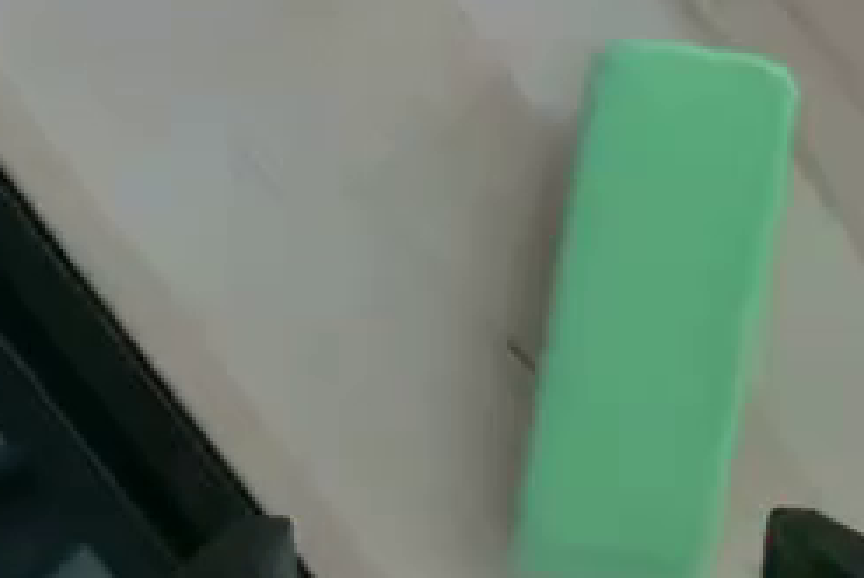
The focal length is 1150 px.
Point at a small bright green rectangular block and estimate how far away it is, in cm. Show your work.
Position in the image: (687, 120)
Edges: (554, 301), (757, 336)
Apparent span = √((757 − 554)² + (336 − 301)²) = 206 px
True span ≈ 2.1 cm
Distance from the camera = focal length × true span ÷ apparent span = 1150 × 2.1 ÷ 206 = 11.7 cm
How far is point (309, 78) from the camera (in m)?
0.129
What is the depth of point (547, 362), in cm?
12.1
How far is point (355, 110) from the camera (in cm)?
12.9
